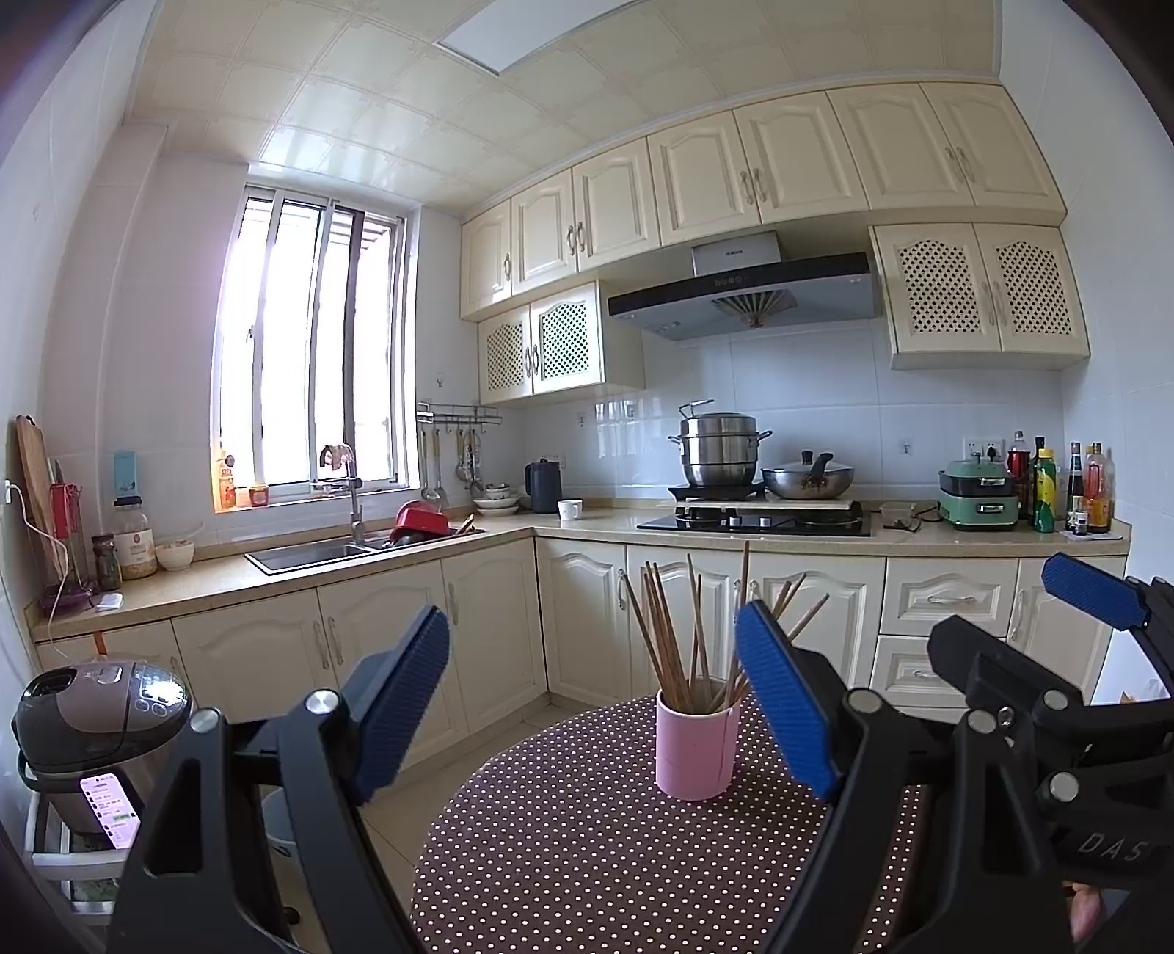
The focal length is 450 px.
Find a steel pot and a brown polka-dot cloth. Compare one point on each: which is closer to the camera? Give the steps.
Steel pot: pixel (720, 452), depth ~ 147.3 cm
Brown polka-dot cloth: pixel (573, 843), depth ~ 31.7 cm
Compare the depths: 31.7 < 147.3
Closer to the camera: brown polka-dot cloth
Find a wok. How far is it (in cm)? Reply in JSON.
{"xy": [807, 481], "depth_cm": 125.1}
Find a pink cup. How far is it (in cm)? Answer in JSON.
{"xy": [698, 748], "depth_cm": 35.9}
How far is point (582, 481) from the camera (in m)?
2.292
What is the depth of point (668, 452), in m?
1.990
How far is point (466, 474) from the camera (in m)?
2.129
